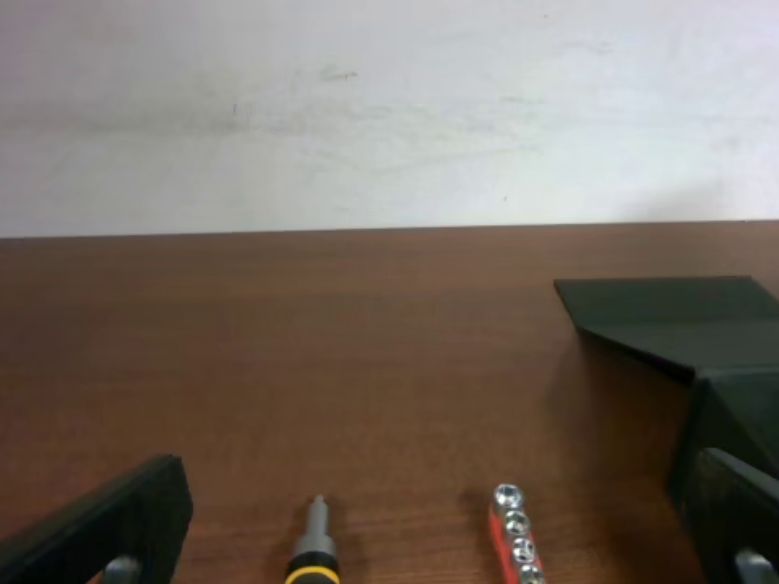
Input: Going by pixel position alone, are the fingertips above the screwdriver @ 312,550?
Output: Yes.
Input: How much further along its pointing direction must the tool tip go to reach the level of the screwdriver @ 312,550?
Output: It's 9.6 cm.
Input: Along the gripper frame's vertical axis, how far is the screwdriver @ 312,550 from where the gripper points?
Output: It's 14.4 cm down.
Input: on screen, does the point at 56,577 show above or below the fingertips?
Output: In the camera image, the point at 56,577 is below the fingertips.
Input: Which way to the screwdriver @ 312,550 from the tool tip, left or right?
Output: Going by the photo, left.
